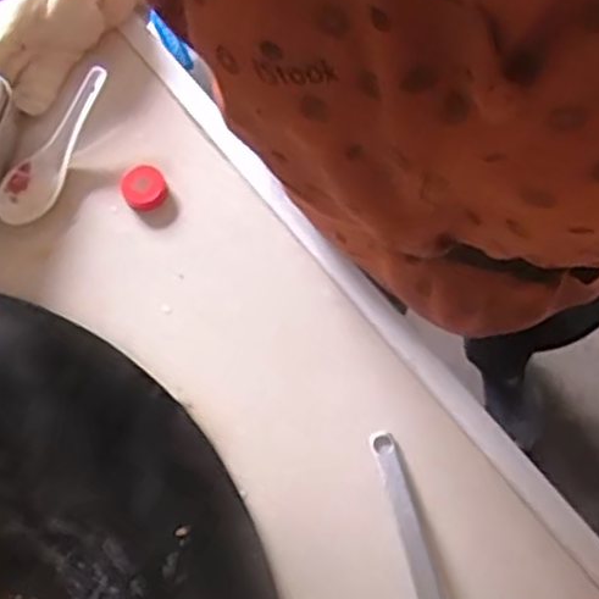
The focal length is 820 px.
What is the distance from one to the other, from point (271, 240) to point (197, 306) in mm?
70

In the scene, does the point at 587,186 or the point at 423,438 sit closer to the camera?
the point at 587,186

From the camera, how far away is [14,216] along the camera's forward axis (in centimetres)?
59.0

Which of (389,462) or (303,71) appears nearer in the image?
(303,71)

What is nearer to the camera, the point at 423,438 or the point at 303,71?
the point at 303,71

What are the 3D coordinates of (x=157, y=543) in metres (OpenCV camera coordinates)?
(-0.099, 0.170, 0.574)

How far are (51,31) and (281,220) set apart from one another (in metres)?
0.23

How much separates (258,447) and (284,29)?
310mm

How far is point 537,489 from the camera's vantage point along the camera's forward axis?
0.52 metres

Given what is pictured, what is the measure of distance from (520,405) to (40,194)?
33.59 inches

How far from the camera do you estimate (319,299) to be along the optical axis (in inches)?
22.42

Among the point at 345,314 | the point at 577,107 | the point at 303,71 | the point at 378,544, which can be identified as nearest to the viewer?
the point at 577,107

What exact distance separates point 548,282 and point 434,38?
263 mm

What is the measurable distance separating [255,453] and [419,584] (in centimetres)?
13.0

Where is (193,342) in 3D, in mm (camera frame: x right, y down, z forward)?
(-72, 29, 558)

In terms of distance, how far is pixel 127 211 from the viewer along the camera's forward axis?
591mm

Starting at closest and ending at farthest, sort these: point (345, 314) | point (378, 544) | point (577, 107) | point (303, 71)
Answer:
point (577, 107), point (303, 71), point (378, 544), point (345, 314)

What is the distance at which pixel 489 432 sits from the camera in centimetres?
53.2

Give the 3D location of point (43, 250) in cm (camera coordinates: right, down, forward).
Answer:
(-18.2, -3.5, 58.0)

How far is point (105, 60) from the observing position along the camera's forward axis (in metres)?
0.63

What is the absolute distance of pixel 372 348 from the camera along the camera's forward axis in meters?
0.56

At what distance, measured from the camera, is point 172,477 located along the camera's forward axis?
54.0 cm

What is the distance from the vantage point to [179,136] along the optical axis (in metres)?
0.61
